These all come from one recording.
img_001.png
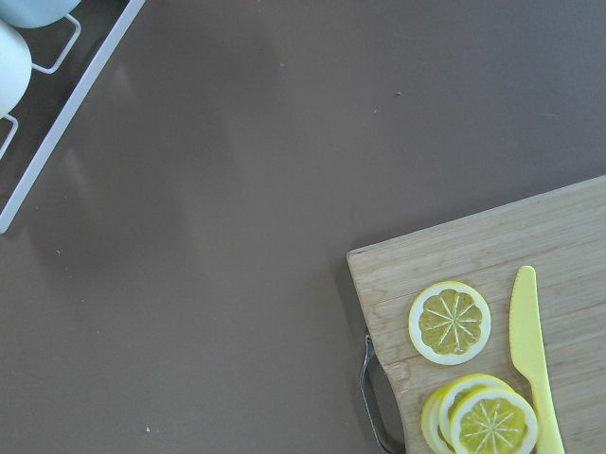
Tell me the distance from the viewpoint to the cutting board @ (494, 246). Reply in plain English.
Estimated at 31 cm.
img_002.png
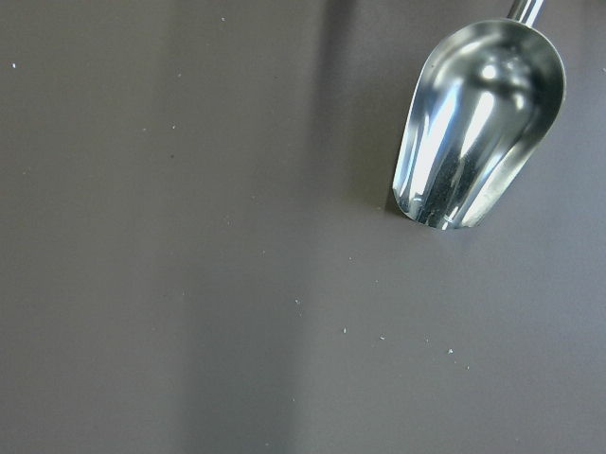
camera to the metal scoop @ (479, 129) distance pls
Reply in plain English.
The depth is 31 cm.
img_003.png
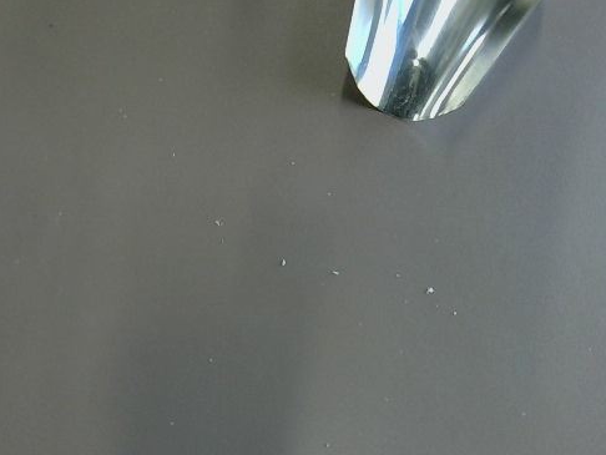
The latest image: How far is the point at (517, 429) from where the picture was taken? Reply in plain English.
Depth: 30 cm.
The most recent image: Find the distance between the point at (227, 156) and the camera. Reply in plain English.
Maybe 32 cm.
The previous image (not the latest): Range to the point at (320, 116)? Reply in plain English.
Around 34 cm.
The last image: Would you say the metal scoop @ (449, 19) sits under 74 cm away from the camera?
yes
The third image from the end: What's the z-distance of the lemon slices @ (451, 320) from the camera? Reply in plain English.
Close to 31 cm.
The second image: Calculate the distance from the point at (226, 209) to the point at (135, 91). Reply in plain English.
My estimate is 12 cm.
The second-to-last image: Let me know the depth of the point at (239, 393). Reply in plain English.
It's roughly 34 cm from the lens.
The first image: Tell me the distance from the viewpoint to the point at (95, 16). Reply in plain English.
It's roughly 34 cm from the lens.
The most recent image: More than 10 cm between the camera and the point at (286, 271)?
yes
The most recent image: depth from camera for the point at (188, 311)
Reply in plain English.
About 32 cm from the camera.
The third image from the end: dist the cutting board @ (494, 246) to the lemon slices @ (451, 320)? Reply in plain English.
Somewhere around 6 cm.
